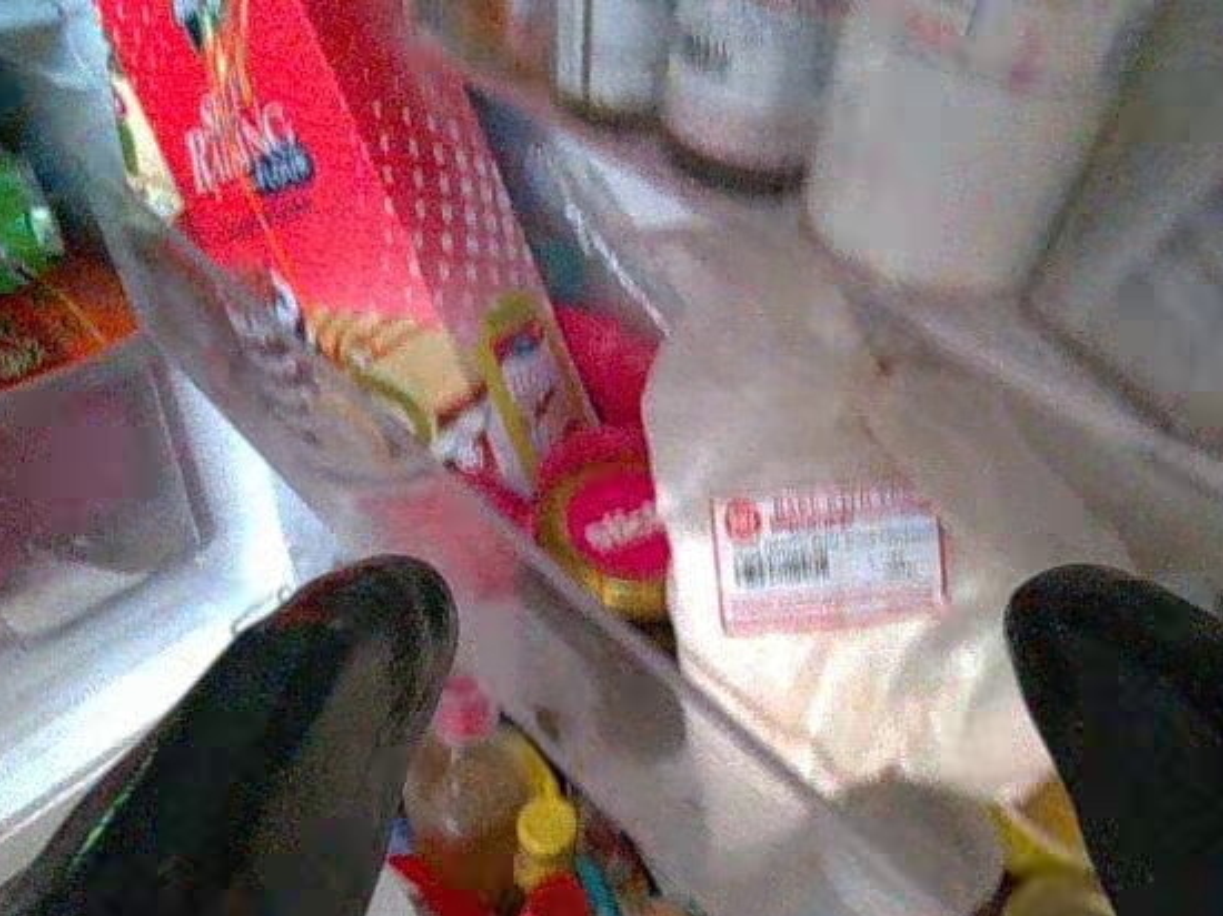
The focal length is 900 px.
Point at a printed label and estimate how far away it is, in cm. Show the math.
Pixel: (812, 556)
Edge pixels: (718, 567), (942, 550)
Size in pixels = sqrt((942 - 718)^2 + (567 - 550)^2) = 225 px
Real size ≈ 6.1 cm
Distance = focal length * real size / size in pixels = 900 * 6.1 / 225 = 24.4 cm
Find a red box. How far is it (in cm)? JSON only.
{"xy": [405, 256], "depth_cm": 32.9}
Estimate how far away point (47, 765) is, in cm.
71.5
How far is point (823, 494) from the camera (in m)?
0.247
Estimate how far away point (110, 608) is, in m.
0.767
